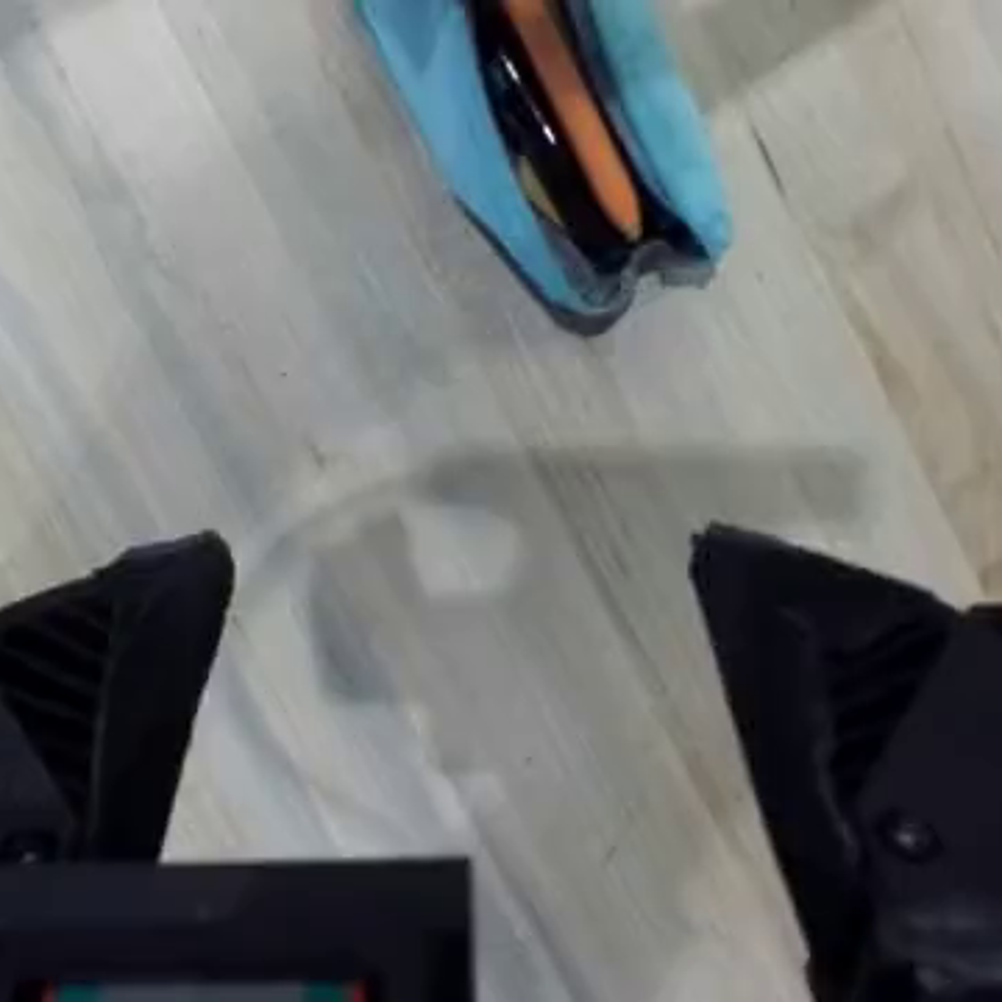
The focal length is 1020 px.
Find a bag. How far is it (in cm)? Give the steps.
Position in the image: (652, 126)
Edge pixels: (446, 182), (677, 71)
Span in the image = √((677 − 446)² + (182 − 71)²) = 256 px
Real span ≈ 7.9 cm
Distance from the camera = focal length × real span / span in the image = 1020 × 7.9 / 256 = 31.5 cm
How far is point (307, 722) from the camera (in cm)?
42.1
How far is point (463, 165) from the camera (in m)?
0.322
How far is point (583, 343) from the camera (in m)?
0.403
